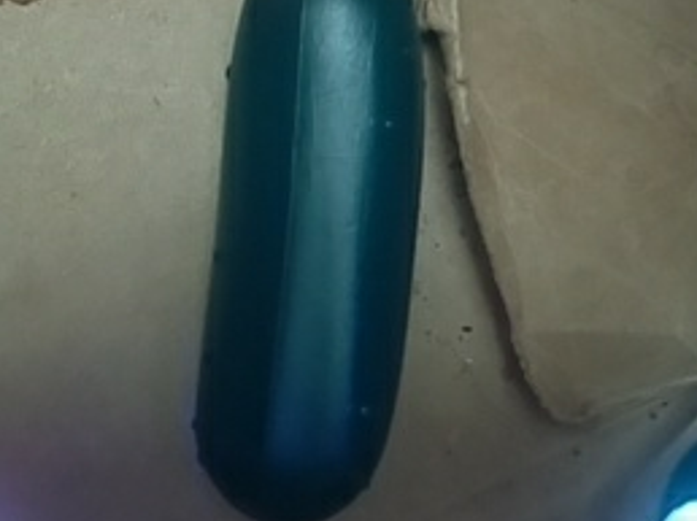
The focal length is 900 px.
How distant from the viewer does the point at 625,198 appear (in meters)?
0.13

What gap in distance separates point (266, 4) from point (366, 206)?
0.03m

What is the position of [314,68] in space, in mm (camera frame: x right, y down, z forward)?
(-4, -23, 106)

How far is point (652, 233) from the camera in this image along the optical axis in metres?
0.13

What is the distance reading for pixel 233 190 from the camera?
0.11 m

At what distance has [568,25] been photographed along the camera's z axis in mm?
130

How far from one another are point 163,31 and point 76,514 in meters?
0.07

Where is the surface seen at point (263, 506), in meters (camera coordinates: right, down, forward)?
(-0.011, 0.031, 0.113)

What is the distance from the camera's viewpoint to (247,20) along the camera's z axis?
0.11 meters

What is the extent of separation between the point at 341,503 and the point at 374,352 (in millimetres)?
20

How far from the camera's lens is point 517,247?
129 millimetres

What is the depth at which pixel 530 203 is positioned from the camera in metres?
0.13

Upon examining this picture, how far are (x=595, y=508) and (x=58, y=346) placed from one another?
0.263 feet

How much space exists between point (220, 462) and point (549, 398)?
49mm

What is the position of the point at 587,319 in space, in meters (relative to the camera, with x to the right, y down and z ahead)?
(0.035, 0.009, 0.132)

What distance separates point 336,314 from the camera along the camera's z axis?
0.11 metres

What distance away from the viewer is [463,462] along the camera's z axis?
0.424 ft
